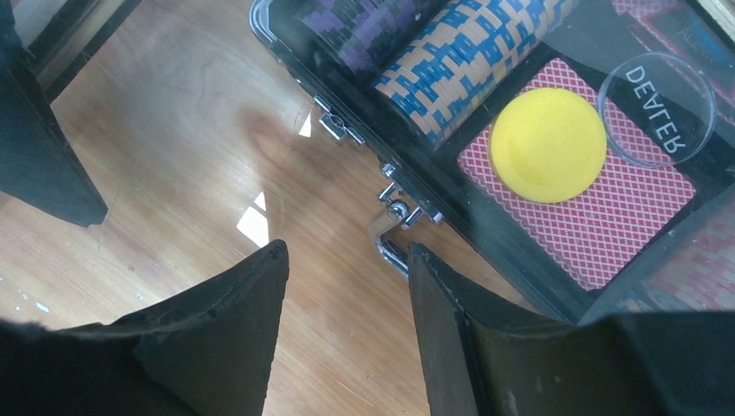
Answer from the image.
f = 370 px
The yellow disc at (547, 138) measures 4.9 cm across.
